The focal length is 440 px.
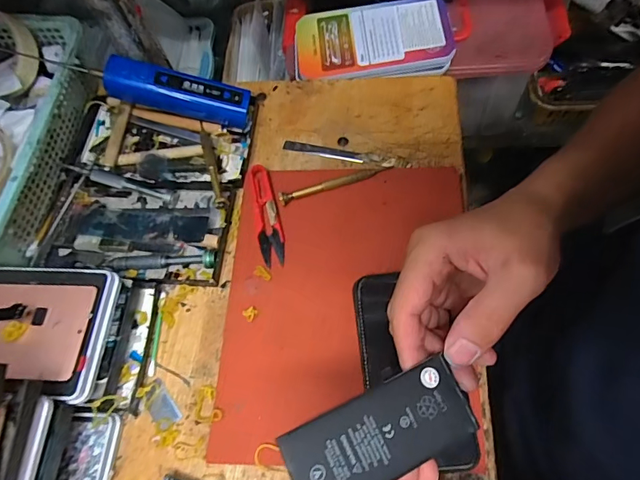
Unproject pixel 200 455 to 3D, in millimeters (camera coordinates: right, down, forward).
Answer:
(-89, 162, 335)

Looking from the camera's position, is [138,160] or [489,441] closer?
[489,441]

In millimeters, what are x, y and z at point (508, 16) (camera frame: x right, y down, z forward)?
(224, -266, 512)

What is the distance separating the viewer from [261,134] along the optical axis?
45.4cm

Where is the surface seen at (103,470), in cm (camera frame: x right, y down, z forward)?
(-15.7, 16.7, 32.7)

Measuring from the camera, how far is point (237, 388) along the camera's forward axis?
34.7cm

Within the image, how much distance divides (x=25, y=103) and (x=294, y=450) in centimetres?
45.2

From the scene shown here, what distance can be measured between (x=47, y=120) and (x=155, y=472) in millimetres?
313

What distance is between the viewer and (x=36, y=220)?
0.408 m

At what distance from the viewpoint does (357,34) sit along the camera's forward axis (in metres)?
0.503

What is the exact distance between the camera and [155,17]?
646 millimetres

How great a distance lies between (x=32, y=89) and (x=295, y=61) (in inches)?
10.77

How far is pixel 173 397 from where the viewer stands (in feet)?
1.170

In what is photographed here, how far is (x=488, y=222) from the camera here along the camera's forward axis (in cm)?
25.0

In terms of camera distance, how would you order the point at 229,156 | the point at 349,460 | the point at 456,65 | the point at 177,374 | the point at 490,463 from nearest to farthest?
the point at 349,460
the point at 490,463
the point at 177,374
the point at 229,156
the point at 456,65

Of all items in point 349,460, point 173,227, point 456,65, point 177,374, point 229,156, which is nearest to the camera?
point 349,460

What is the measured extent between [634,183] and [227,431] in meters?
0.358

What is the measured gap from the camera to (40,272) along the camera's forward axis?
1.191 ft

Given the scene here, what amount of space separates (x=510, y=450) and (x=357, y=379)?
0.227 meters

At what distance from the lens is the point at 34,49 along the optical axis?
445 mm

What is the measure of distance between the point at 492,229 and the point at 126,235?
314 millimetres

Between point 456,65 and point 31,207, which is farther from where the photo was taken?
point 456,65

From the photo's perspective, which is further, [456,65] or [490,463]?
[456,65]
